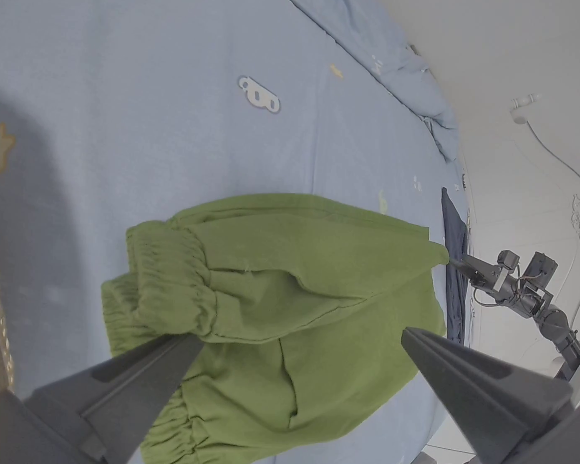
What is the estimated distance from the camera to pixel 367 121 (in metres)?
0.332

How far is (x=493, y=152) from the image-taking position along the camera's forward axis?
2.599 feet

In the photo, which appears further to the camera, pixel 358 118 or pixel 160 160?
pixel 358 118

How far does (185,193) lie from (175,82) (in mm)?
99

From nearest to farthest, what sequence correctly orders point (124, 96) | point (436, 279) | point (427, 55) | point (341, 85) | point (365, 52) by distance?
point (124, 96), point (341, 85), point (365, 52), point (436, 279), point (427, 55)

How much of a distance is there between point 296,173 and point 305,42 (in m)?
0.237

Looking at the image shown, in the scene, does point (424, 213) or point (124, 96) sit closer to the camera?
point (124, 96)

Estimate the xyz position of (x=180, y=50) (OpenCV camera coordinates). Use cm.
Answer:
(-10.3, -16.5, 14.7)

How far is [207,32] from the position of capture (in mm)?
165

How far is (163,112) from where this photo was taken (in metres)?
0.139

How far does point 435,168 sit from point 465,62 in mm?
1336

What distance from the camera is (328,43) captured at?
30.5 centimetres

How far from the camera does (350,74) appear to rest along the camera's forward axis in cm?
33.0

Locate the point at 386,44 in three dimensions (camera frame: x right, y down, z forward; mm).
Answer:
(225, -443, 373)

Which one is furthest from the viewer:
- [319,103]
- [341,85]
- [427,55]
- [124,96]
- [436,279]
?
[427,55]

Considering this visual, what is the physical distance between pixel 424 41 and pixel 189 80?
1.671 m

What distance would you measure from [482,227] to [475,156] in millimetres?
397

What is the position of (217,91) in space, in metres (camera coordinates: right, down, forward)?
(-0.068, -0.127, 0.169)

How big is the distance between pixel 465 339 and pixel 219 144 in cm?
103.1

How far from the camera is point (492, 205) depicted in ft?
2.535

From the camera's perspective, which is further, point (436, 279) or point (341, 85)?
point (436, 279)

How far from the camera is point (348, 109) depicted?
30.0cm

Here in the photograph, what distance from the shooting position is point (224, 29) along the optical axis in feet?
0.581
